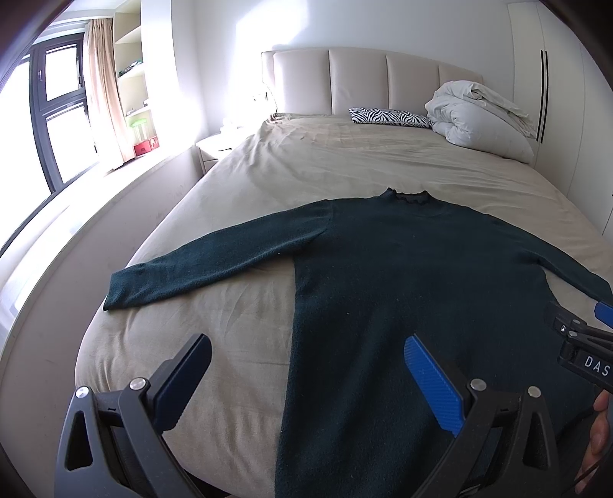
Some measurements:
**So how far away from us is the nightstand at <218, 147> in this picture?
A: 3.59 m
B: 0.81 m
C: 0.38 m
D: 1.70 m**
D

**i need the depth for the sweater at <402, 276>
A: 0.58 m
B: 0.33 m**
B

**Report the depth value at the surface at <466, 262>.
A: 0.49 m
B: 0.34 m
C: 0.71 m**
B

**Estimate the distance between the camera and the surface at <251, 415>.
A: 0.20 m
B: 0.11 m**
A

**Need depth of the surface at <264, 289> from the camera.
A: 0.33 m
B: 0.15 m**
A

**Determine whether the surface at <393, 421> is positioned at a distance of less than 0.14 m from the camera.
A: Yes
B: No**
B

